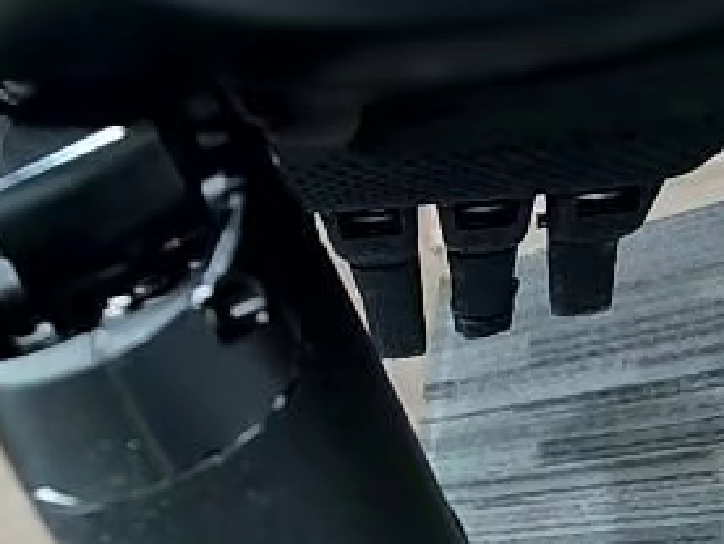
### Estimate the camera's range to the surface at [299, 495].
6.1 centimeters

### For the surface at [64, 307] and the surface at [22, 527], which is farther from the camera?
the surface at [22, 527]

### What depth would a depth sensor at the camera report for the surface at [335, 362]?
6.4 centimeters

